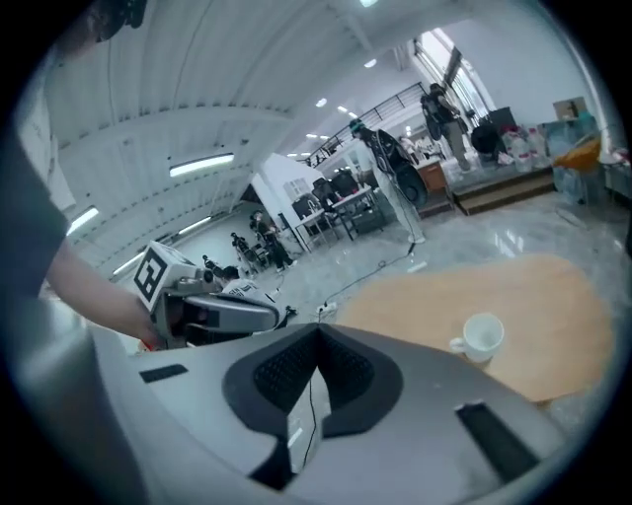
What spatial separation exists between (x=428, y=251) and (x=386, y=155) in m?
1.16

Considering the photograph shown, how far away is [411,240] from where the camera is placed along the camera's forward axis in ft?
5.83

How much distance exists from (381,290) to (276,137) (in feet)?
12.69

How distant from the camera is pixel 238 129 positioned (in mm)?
2273

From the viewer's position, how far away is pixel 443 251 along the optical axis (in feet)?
4.17

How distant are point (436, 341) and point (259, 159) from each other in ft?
15.14

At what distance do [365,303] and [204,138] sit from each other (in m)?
3.34

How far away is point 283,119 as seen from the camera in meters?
2.51

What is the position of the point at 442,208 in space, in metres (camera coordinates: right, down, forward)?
(2.137, -0.610, 1.913)

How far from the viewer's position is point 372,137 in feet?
4.29

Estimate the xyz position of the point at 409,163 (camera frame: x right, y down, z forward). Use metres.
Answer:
(1.033, -0.883, 1.286)

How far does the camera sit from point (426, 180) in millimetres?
1838

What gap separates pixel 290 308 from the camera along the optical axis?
70.10 inches

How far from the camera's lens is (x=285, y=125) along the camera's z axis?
9.133 feet

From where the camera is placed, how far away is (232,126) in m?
2.09

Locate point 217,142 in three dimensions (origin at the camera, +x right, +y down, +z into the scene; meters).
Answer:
(-1.864, -2.037, 2.250)
